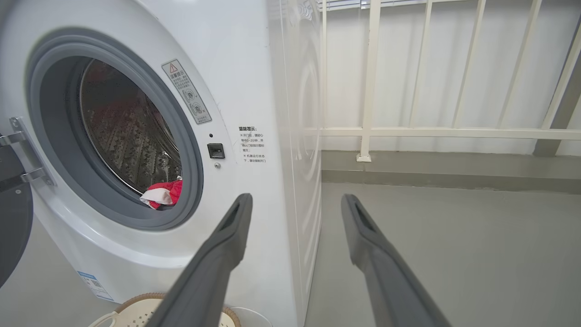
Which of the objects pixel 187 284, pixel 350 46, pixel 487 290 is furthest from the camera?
pixel 350 46

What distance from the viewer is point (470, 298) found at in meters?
0.554

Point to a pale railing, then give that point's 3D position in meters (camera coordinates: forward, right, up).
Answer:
(372, 77), at (1.086, 0.385, 0.404)

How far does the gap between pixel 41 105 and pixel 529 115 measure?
171.3 cm

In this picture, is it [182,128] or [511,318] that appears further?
[511,318]

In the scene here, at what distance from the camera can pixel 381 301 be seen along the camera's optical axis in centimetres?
6.1

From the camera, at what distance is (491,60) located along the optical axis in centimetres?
102.6

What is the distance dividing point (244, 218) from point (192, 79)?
252 mm

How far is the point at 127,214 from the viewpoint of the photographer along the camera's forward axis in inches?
17.14

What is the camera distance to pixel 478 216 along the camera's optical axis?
862 millimetres

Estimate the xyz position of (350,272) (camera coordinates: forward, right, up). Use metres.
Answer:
(0.666, 0.183, -0.337)

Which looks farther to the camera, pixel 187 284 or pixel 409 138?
pixel 409 138

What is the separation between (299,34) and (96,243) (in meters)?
0.578

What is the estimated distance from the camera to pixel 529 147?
3.741ft

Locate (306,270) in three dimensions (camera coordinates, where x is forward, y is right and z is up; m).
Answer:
(0.512, 0.037, -0.254)

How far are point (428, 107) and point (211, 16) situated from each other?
123.2 centimetres

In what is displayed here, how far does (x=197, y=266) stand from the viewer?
0.220ft

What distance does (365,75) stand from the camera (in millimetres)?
1192
